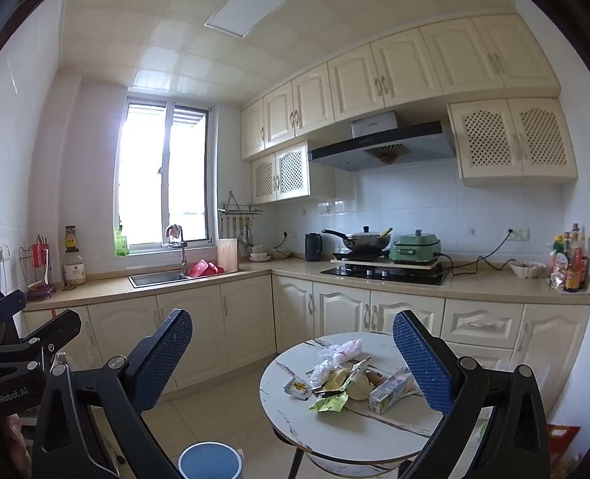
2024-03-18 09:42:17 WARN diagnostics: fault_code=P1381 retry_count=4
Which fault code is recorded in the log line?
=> The recorded fault code is P1381.
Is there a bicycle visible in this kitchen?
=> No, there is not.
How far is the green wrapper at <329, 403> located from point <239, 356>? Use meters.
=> 1.42 m
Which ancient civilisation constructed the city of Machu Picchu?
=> The Inca civilisation
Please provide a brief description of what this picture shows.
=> The picture shows a kitchen with cream-coloured cabinets, a sink beneath a window, a stove under a range hood, and a round table holding assorted packages, with parts of a gripper visible in the foreground.
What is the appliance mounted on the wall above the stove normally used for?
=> Extracting smoke and cooking fumes
